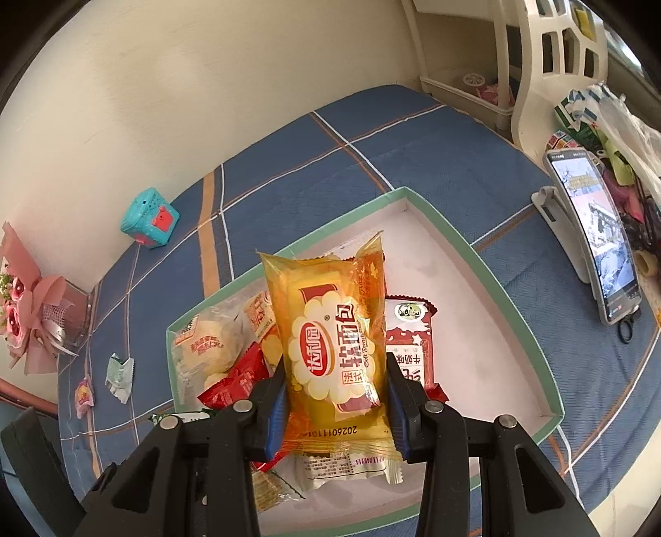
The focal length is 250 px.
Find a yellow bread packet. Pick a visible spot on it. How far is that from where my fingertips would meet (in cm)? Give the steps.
Where the fingertips would meet: pixel (337, 360), depth ≈ 12.9 cm
Yellow bread packet: pixel (326, 302), depth ≈ 9.9 cm
Forward = object depth - fingertip depth = 9.9 - 12.9 = -3.0 cm
Right of the fingertips ≈ -0.4 cm
Down from the fingertips ≈ -3.2 cm
Total distance = √(forward² + right² + down²) = √((-3.0)² + (-0.4)² + (-3.2)²) = 4.4 cm
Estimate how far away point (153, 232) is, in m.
0.34
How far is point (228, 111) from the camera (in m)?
0.34
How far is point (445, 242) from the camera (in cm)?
19.8
